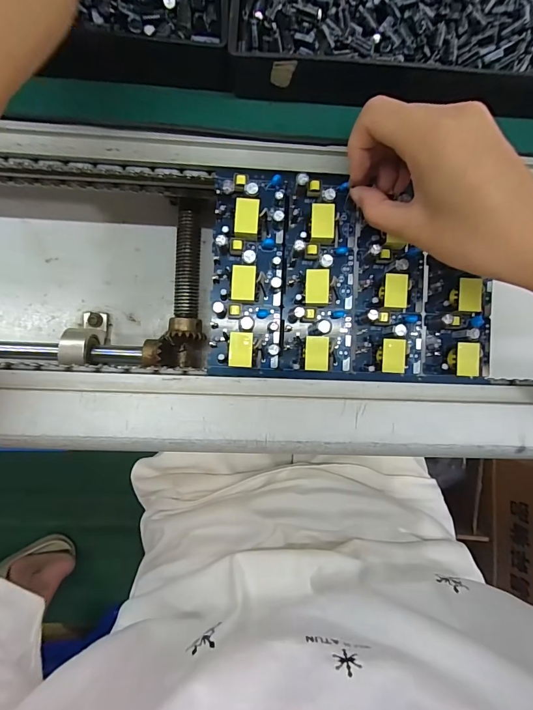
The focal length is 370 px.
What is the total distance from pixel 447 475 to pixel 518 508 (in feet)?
0.45

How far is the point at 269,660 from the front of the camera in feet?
0.74

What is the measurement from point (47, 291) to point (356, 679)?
375mm

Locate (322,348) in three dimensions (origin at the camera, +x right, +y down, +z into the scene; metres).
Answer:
(0.035, -0.004, 0.234)

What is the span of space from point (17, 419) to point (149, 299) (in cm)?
15.4

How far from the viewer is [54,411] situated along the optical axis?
234 mm

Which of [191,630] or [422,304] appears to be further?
[191,630]

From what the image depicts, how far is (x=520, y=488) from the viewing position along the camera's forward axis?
0.74m

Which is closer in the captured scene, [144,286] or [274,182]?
[274,182]

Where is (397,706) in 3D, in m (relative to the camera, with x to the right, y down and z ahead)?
(0.070, 0.189, 0.200)

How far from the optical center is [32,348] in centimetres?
28.3

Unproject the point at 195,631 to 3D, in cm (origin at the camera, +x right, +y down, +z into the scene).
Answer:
(-6.1, 23.7, 31.8)

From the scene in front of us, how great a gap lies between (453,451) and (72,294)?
1.113 ft

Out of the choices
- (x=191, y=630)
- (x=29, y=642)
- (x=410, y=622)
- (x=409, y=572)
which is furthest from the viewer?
(x=409, y=572)

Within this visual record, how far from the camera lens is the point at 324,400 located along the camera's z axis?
23.9cm

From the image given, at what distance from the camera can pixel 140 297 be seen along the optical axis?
34.7 cm

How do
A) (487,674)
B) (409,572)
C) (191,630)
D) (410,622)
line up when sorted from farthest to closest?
(409,572)
(191,630)
(410,622)
(487,674)

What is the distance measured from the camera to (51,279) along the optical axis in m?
0.34

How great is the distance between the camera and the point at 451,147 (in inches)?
6.62

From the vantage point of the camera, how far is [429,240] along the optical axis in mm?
199

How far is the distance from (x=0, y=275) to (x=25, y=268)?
0.02 meters

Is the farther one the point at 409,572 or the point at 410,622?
the point at 409,572

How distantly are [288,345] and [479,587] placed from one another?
0.899 ft
